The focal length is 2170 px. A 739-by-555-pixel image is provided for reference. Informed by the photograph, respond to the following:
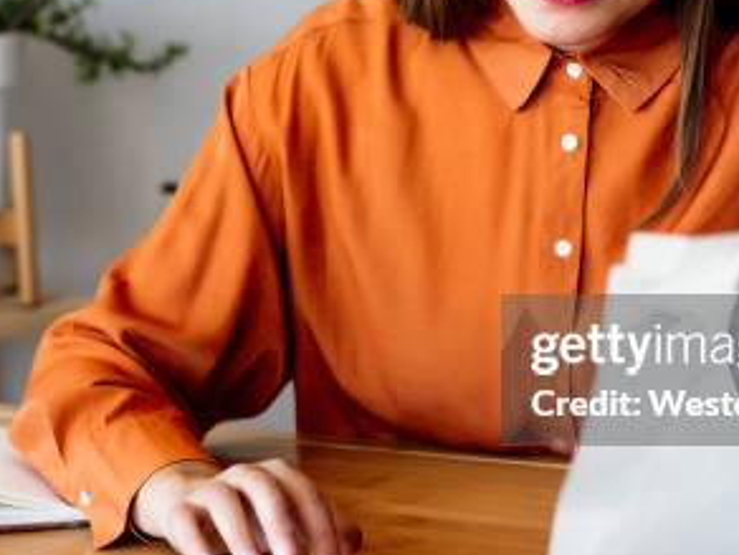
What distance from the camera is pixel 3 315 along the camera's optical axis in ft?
10.3

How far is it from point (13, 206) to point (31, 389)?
5.55 feet

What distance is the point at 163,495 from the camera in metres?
1.34

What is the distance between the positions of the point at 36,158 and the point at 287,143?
1.87 meters

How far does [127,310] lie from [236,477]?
37 centimetres

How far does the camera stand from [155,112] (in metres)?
3.60

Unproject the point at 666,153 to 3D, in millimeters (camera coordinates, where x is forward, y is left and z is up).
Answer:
(1667, -229, 95)

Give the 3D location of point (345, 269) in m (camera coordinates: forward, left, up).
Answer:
(1.72, 0.02, 0.01)

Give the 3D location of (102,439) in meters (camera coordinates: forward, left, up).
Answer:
(1.42, 0.17, -0.11)

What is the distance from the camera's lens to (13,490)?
141 centimetres

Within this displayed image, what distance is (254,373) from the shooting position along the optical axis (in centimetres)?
171

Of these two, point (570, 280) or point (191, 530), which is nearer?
point (191, 530)

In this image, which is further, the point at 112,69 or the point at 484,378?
the point at 112,69

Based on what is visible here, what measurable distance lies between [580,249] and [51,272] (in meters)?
2.02

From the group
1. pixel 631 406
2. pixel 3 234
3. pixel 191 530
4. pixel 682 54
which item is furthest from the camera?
pixel 3 234

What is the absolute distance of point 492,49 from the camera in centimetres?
169

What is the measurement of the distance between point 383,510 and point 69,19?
2.01 metres

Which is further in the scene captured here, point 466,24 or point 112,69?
point 112,69

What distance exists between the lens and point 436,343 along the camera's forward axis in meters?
1.68

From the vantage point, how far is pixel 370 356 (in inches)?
67.3

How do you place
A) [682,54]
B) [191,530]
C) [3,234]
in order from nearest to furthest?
[191,530] < [682,54] < [3,234]

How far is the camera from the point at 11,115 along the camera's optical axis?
3.16m

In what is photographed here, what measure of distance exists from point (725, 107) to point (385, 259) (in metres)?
0.29
